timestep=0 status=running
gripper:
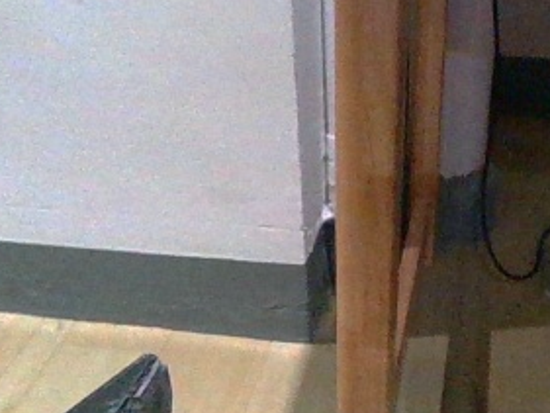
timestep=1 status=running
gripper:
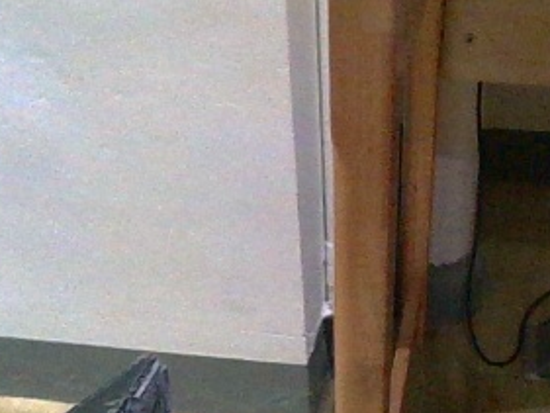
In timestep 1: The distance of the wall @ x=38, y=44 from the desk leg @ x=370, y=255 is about 455mm.
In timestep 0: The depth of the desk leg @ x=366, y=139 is 467mm.
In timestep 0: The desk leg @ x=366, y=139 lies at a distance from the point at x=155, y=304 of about 514mm.
